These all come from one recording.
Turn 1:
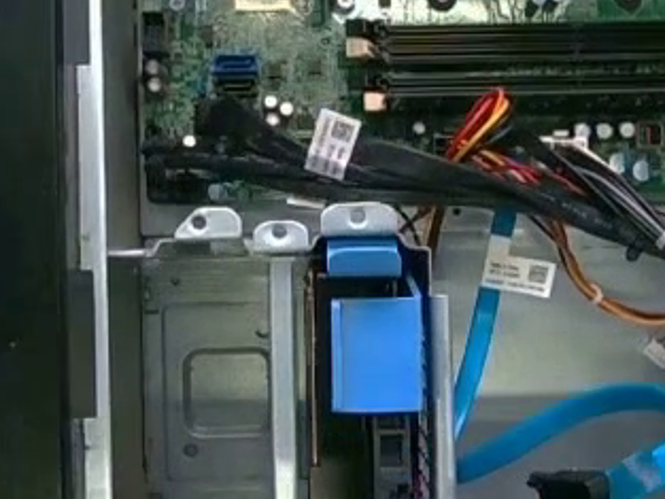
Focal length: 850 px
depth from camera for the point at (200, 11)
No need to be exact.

0.33 m.

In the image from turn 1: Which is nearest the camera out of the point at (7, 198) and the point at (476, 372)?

The point at (7, 198), by the look of it.

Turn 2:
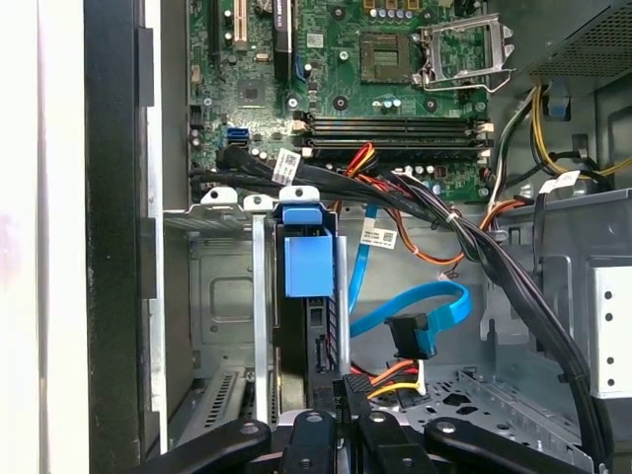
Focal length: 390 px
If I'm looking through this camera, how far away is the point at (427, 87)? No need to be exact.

That's 0.32 m.

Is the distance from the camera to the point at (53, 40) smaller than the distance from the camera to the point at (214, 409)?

No.

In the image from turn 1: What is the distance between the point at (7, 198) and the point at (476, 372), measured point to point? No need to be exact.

That's roughly 0.17 m.

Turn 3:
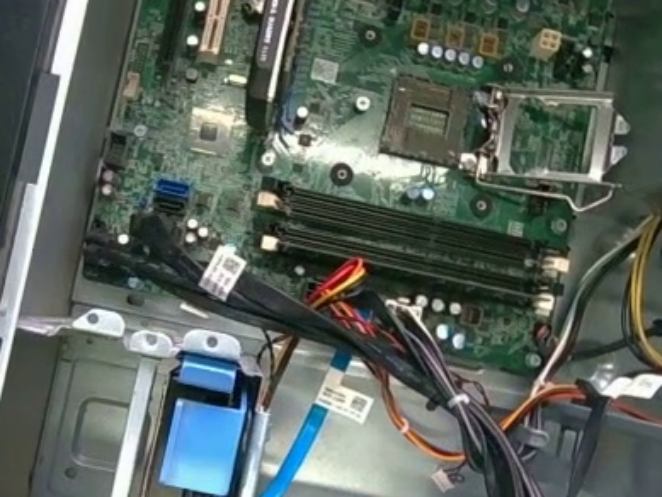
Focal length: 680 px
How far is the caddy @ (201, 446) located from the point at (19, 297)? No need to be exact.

About 0.07 m, straight-line.

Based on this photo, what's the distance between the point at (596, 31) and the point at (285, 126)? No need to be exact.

Close to 0.18 m.

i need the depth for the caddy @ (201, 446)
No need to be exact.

It's about 0.20 m away.

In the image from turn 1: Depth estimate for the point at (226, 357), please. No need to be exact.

The point at (226, 357) sits about 0.35 m away.

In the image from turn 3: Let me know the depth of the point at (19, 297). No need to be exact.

I'd say 0.18 m.

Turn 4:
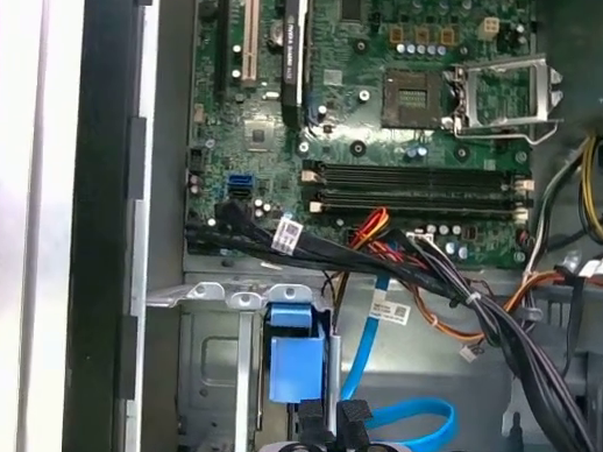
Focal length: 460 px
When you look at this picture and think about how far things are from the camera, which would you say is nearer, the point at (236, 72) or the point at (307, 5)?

Should be the point at (307, 5).

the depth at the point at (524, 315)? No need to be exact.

0.30 m or so.

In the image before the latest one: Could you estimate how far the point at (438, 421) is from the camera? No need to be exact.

Its depth is about 0.36 m.

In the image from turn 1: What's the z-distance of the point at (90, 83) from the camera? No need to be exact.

Roughly 0.18 m from the viewpoint.

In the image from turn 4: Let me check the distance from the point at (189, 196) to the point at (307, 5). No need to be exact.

Around 0.15 m.

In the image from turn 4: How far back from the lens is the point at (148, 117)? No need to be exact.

0.18 m.

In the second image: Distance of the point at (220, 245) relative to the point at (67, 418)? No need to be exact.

0.18 m or so.

